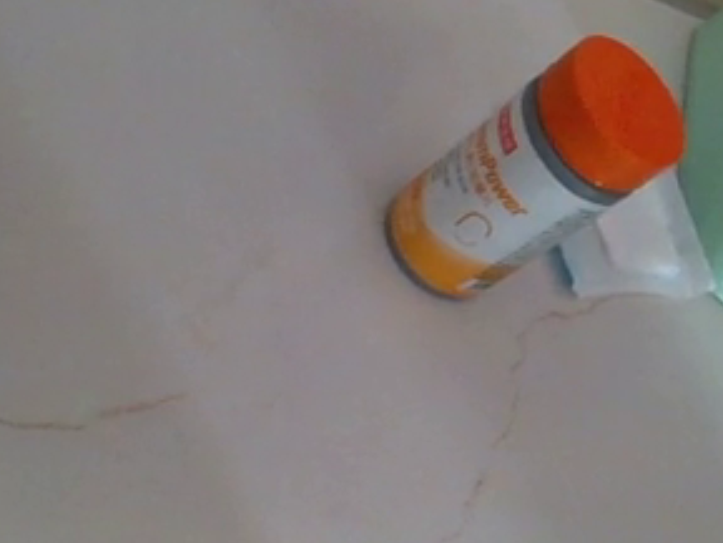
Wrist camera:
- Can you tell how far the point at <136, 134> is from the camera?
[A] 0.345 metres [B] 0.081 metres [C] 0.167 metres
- A
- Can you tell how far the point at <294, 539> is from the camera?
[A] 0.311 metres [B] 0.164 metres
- A
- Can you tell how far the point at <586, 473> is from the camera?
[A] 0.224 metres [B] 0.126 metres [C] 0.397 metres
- C
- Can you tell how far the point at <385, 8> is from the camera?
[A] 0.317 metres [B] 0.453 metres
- B
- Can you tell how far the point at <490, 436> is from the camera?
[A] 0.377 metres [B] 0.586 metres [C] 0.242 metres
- A
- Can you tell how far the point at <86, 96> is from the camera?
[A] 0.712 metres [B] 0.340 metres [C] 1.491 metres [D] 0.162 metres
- B
